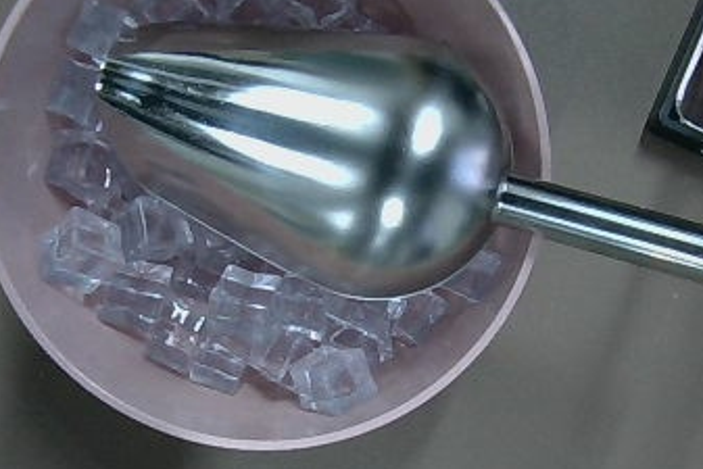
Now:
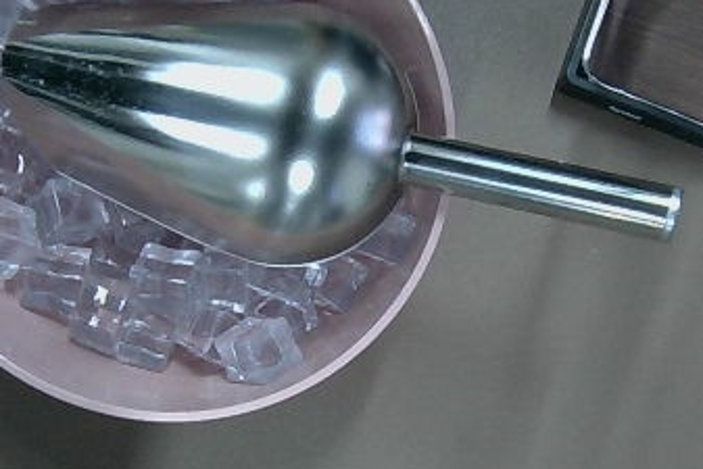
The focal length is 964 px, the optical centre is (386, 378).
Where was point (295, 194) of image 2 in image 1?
[385, 229]
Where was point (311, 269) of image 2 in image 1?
[393, 303]
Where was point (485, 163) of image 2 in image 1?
[581, 209]
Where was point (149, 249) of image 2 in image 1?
[230, 271]
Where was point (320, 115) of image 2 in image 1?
[417, 151]
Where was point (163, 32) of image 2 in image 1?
[262, 57]
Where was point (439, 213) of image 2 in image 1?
[528, 255]
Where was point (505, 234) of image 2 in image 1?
[585, 273]
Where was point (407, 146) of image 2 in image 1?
[503, 187]
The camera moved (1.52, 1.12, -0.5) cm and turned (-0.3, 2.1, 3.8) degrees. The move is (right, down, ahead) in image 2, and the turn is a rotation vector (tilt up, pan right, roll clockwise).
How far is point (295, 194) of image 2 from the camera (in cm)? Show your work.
Match in image 1: (385, 229)
Lens distortion: small
With the camera's turn undone = (385, 229) rotated by (0.3, -2.1, -3.8) degrees = (340, 225)
Parallax in x = 340 - 295 = 45 px
Pixels from centre = 340 - 386 = -46 px
Depth = (focal length × move right - pixels from centre × move ahead) / parallax = (964 × 1.52 - (-46) × (-0.5)) / 45 = (1465.28 - 23) / 45 = 1442.28 / 45 = 32.1 cm
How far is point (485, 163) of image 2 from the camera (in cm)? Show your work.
Match in image 1: (581, 209)
Lens distortion: small
With the camera's turn undone = (581, 209) rotated by (0.3, -2.1, -3.8) degrees = (533, 194)
Parallax in x = 533 - 485 = 48 px
Pixels from centre = 533 - 386 = 147 px
Depth = (focal length × move right - pixels from centre × move ahead) / parallax = (964 × 1.52 - 147 × (-0.5)) / 48 = (1465.28 - (-73.5)) / 48 = 1538.78 / 48 = 32.1 cm
